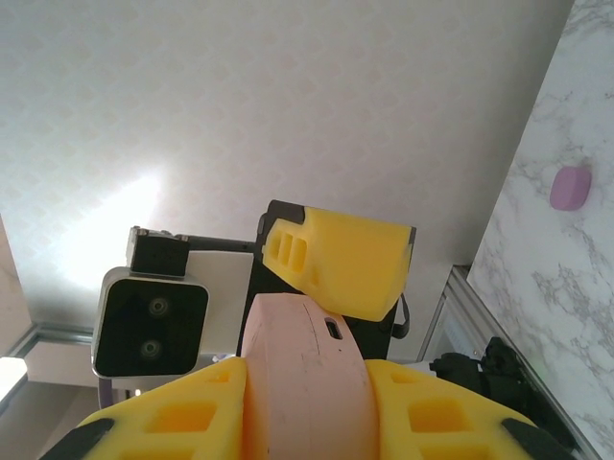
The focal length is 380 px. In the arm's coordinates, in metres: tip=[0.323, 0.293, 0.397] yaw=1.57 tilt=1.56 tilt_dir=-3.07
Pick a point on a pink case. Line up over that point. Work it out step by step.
Pink case: at (310, 409)
Where the gripper would land: right of the picture
Gap right in the picture ≈ 0.011 m, ignoring height (the point only appears left of the landing spot because of the viewpoint)
Gap up in the picture ≈ -0.016 m
Picture right, in the arm's axes = (cos(yaw), sin(yaw)) = (cos(1.57), sin(1.57)) = (0.001, 1.000)
Picture up, in the arm's axes = (-sin(yaw), cos(yaw)) = (-1.000, 0.001)
Move = gap right × picture right + gap up × picture up = 0.011 × (0.001, 1.000) + (-0.016) × (-1.000, 0.001) = (0.016, 0.011) m
Target = tip + move = (0.323, 0.293) + (0.016, 0.011) = (0.339, 0.304) m
Length of the move = √(0.016² + 0.011²) = 0.019 m
Lined up to begin with (within 0.02 m)? 0.019 < 0.02, so yes
